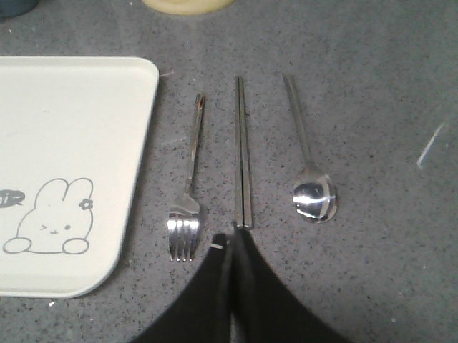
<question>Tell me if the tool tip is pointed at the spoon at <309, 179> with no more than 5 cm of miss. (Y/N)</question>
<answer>N</answer>
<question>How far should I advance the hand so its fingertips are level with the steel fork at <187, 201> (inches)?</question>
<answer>approximately 6.8 in</answer>
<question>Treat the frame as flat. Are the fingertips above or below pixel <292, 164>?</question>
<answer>below</answer>
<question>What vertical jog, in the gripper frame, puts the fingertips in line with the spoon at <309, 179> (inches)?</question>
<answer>2.0 in down</answer>
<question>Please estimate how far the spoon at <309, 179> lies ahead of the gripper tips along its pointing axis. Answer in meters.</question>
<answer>approximately 0.189 m</answer>
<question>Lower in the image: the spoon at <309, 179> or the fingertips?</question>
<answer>the fingertips</answer>
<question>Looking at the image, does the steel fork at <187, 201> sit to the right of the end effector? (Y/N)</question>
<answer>N</answer>
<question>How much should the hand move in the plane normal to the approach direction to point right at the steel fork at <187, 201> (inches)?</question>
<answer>1.5 in left, then 2.6 in down</answer>
